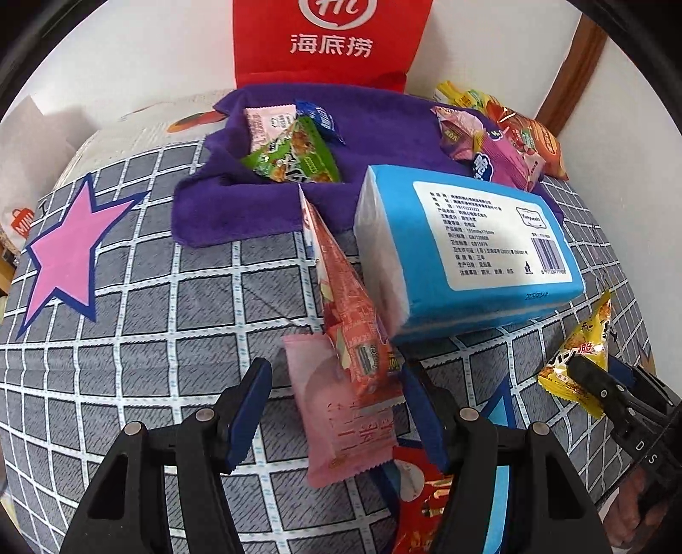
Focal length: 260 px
Distance of the purple cloth at (384, 128) from the lens, in cm? Format: JSON
Answer:
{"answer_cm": 24.9}
The green packet at (294, 157) is further than point (285, 450) by how much, in cm? Format: JSON
Answer:
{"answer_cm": 3.9}
Can you measure the purple cloth at (384, 128) to the blue tissue pack at (464, 252), in cm? Format: JSON
Answer:
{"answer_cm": 21.9}
